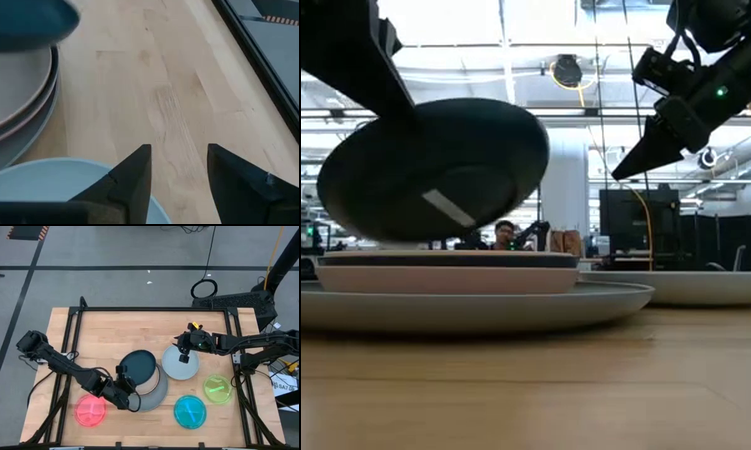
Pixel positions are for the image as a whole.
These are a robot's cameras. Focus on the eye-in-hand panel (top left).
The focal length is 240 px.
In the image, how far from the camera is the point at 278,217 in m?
0.053

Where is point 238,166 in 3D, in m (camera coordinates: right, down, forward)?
(0.030, 0.018, 0.079)

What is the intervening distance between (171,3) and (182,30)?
0.237 ft

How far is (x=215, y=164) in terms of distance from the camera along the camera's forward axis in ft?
0.300

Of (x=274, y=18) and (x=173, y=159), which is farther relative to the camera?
(x=274, y=18)

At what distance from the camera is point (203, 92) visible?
32.3cm

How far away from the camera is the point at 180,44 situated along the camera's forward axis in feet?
1.204

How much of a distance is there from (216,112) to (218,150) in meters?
0.224

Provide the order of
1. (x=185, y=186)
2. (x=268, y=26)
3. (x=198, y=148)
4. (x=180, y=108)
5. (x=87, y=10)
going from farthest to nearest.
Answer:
1. (x=268, y=26)
2. (x=87, y=10)
3. (x=180, y=108)
4. (x=198, y=148)
5. (x=185, y=186)

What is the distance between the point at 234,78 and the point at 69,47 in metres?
0.238

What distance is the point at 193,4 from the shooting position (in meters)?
0.442

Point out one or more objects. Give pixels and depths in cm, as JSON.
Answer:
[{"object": "pale blue plate", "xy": [45, 191], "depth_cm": 19.9}]

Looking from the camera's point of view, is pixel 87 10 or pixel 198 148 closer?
pixel 198 148

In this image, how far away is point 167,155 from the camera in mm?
256

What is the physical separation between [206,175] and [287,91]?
0.656ft

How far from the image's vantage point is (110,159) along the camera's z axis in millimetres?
237

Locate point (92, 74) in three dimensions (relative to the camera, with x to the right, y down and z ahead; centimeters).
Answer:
(-6.9, -4.5, 29.0)

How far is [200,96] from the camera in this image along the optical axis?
318mm
